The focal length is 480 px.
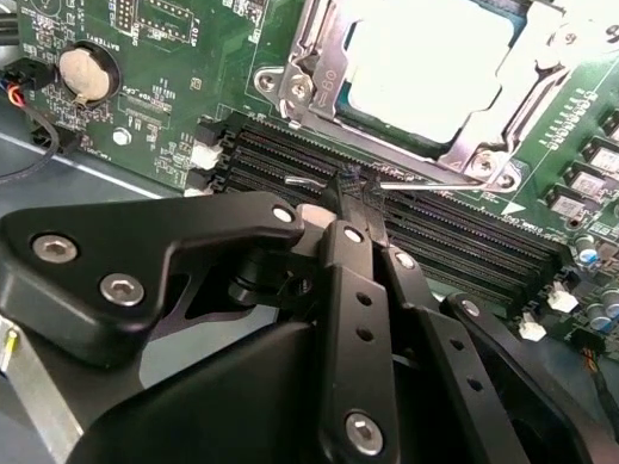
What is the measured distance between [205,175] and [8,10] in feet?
0.353

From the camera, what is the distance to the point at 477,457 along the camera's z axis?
2.64 inches

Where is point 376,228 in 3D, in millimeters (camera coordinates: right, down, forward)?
(19, -1, 136)

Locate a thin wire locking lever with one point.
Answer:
[433,186]

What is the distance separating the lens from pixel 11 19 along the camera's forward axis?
0.614ft

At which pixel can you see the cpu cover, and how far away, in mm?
(333, 28), 147 mm

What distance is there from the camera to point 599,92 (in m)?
0.148

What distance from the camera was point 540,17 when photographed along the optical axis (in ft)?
0.438

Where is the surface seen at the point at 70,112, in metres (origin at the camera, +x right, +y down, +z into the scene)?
(-0.099, -0.049, 0.196)

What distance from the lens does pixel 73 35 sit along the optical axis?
0.572ft

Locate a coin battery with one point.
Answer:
[82, 69]

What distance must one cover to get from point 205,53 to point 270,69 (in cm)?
2.4

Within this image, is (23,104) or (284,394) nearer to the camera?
(284,394)

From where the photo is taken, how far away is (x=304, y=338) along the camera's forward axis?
0.085 metres

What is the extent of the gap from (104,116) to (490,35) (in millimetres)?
148

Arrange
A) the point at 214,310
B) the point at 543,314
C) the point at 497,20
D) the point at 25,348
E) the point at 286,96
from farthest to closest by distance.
the point at 543,314 > the point at 286,96 > the point at 497,20 > the point at 214,310 > the point at 25,348

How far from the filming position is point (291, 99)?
0.166m

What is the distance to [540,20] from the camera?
134 millimetres

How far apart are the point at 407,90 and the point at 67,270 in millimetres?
119

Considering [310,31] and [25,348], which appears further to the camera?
[310,31]
